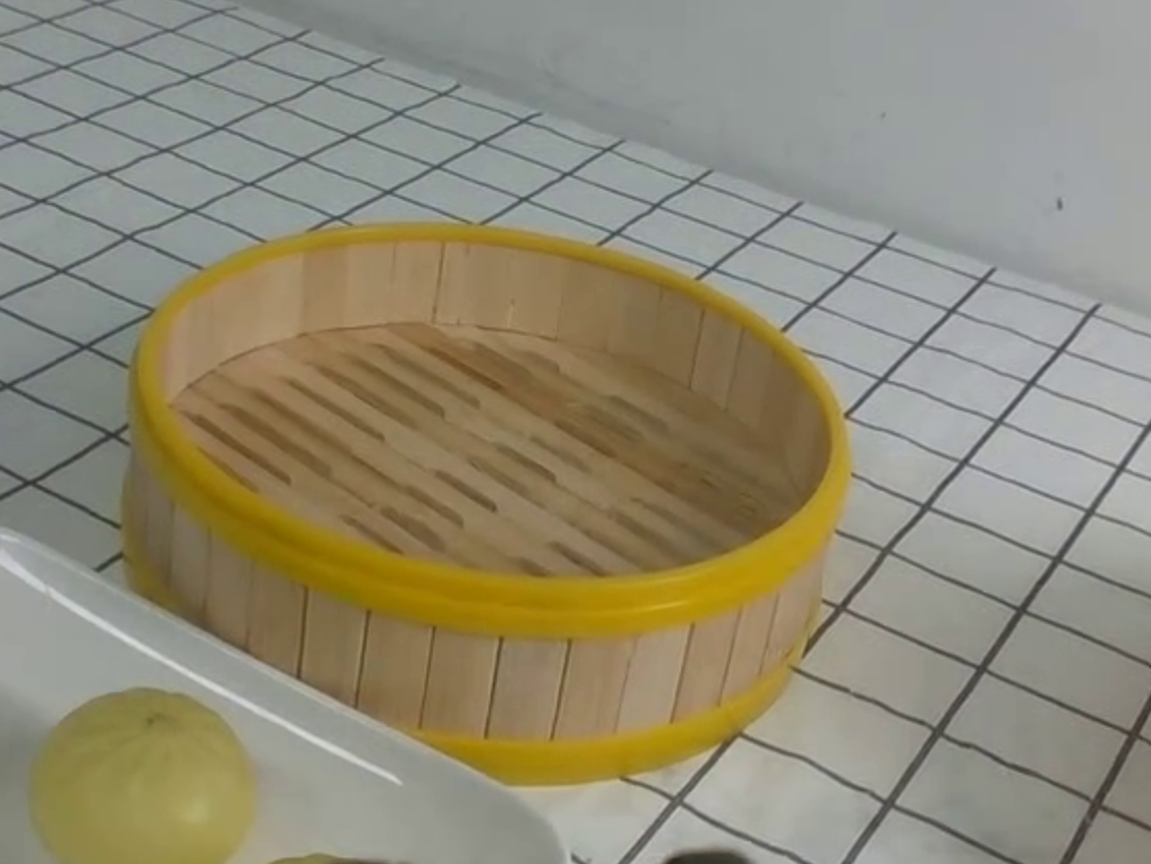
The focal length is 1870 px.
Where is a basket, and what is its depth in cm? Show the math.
Location: (489, 473)
Endpoints: (133, 414), (819, 578)
Size in pixels = sqrt((819 - 133)^2 + (578 - 414)^2) = 705 px
Actual size ≈ 20.4 cm
Distance = focal length * actual size / size in pixels = 1870 * 20.4 / 705 = 54.1 cm
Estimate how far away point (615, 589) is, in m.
0.49
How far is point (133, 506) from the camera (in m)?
0.57
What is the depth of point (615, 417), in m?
0.63
